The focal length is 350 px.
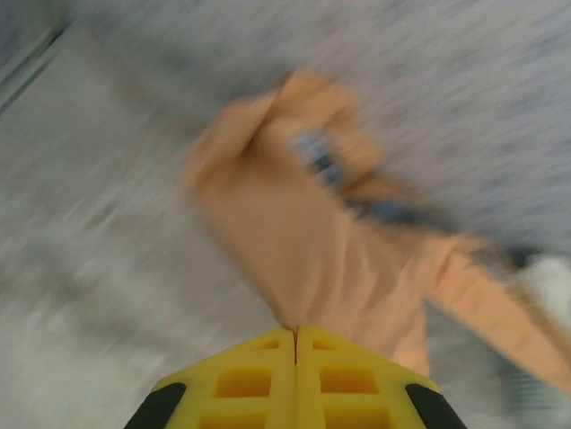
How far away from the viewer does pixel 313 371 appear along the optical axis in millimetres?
69

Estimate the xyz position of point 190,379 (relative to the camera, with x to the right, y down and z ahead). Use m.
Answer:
(-0.018, 0.031, 0.065)

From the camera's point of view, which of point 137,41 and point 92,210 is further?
point 137,41

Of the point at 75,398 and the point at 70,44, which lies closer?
the point at 75,398

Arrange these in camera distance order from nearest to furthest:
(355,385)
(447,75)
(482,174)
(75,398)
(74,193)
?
(355,385) → (75,398) → (74,193) → (447,75) → (482,174)

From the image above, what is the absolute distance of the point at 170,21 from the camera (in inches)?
20.54

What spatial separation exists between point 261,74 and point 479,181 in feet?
1.419

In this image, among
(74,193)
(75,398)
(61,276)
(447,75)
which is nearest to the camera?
(75,398)

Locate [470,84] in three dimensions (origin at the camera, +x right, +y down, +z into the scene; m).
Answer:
(0.260, -0.183, 0.488)

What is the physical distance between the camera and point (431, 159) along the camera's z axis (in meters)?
0.622

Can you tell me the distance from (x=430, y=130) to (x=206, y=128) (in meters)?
0.368

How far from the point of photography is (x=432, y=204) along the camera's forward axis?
722 millimetres

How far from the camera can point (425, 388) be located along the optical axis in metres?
0.062

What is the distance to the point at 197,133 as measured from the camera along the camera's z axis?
22.64 inches

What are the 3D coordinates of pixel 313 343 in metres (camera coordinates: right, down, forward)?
(0.006, 0.029, 0.081)

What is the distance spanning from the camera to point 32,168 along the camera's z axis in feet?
1.461

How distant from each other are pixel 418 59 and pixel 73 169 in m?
0.489

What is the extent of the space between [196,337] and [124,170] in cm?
25.1

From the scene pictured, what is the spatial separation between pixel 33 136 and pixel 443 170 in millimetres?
643

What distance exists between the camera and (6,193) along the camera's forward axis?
0.422 m

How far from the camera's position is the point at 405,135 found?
0.591 metres

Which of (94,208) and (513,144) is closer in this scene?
(94,208)

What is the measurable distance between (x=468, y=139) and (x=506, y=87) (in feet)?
0.339
